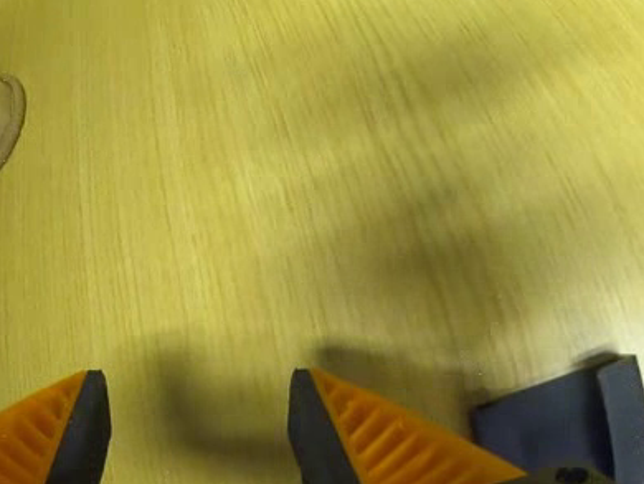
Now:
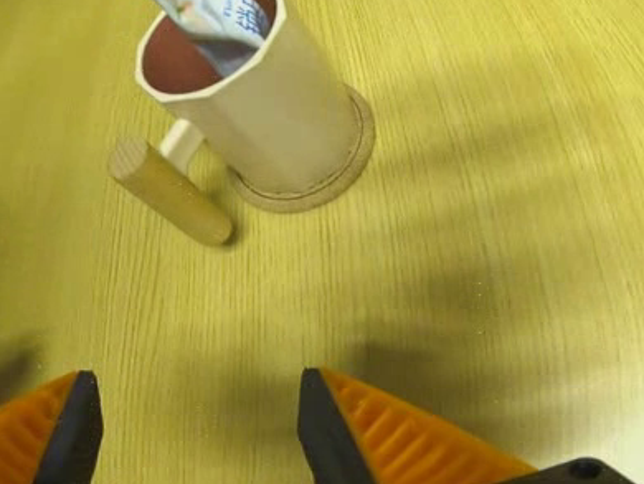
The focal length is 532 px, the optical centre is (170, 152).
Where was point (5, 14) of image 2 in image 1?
out of view
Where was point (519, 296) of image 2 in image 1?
[105, 261]
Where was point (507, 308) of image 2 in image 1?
[96, 272]
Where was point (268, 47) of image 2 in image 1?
out of view
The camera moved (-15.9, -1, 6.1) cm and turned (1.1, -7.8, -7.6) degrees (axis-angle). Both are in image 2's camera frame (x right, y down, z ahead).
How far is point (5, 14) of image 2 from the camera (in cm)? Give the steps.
Match in image 1: out of view, so can't triangulate
Estimated depth ≈ 68.7 cm
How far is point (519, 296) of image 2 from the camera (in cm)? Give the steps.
Match in image 1: (105, 261)
Lens distortion: too large to triangulate
Estimated depth ≈ 19.1 cm
